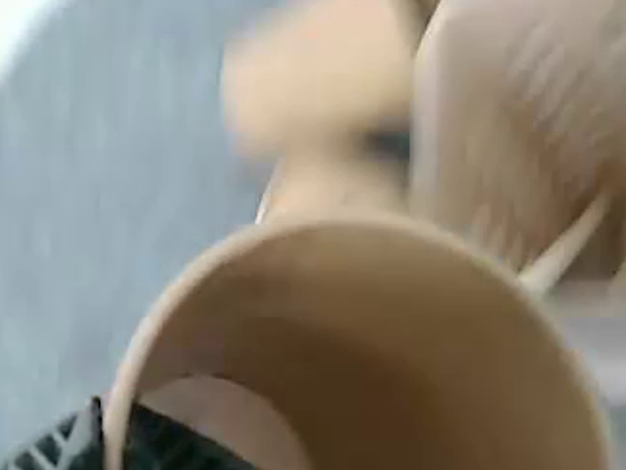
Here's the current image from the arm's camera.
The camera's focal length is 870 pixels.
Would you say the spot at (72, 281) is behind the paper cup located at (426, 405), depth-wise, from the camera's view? Yes.
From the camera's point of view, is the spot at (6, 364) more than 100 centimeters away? No.
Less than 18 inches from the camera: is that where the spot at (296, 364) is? Yes.
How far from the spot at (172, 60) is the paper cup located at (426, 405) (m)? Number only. 0.348
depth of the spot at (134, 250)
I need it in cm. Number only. 46.3
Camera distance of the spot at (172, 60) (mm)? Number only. 481
